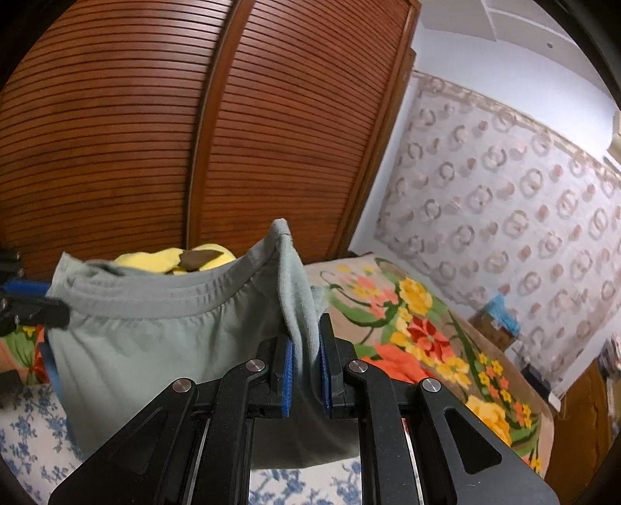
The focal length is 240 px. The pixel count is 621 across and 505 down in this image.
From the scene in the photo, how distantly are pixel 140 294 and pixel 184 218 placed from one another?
1.957 ft

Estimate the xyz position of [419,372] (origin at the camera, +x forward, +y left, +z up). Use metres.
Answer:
(0.656, -0.381, -0.380)

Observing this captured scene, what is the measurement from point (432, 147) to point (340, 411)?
1939 mm

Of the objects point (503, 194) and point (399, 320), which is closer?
point (399, 320)

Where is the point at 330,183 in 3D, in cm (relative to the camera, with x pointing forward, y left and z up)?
(91.0, -10.4, 29.0)

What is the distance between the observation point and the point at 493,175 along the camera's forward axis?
3.875 feet

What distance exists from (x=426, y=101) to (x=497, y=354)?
71.03 inches

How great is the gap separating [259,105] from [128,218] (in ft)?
1.592

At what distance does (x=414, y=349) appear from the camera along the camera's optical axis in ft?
2.441

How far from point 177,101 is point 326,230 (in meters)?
0.788

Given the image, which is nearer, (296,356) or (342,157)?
(296,356)

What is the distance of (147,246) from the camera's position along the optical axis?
2.035ft

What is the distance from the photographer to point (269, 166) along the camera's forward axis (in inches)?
27.57

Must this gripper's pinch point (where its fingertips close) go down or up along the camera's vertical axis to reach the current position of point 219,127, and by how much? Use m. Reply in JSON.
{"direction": "up", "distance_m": 0.377}

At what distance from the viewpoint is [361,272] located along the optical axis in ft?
3.390

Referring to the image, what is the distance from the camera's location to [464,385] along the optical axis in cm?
62.4

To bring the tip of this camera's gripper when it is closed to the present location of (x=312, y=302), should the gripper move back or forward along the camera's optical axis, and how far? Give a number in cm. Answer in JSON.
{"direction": "back", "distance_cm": 2.1}

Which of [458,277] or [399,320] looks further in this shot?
[458,277]

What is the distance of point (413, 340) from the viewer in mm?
792

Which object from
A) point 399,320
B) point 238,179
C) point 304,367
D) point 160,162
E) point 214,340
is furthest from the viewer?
point 399,320

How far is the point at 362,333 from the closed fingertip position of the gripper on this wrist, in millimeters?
672

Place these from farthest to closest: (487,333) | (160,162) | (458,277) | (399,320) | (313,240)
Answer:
(458,277) → (487,333) → (313,240) → (399,320) → (160,162)

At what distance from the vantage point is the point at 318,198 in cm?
91.4

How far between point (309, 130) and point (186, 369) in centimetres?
76.5

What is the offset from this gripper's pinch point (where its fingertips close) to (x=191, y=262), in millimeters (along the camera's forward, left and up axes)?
(335, 237, 25)

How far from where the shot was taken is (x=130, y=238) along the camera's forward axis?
569 millimetres

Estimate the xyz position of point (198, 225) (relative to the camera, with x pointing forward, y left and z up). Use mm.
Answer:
(655, 312, 95)
